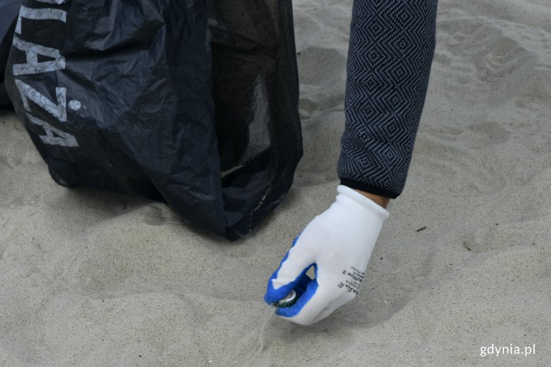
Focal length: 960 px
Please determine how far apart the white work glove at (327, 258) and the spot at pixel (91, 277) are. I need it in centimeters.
The distance from the white work glove at (327, 258) to the spot at pixel (91, 277) is 36.8 centimeters.

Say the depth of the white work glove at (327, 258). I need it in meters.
The white work glove at (327, 258) appears at a camera distance of 1.158 meters.

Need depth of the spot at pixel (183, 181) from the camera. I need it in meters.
The spot at pixel (183, 181) lies at roughly 1.341 meters from the camera.

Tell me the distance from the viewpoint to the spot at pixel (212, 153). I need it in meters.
The depth of the spot at pixel (212, 153) is 1.353 meters.

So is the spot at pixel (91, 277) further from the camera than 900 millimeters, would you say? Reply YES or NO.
YES

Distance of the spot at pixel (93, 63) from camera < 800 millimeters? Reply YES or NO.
NO

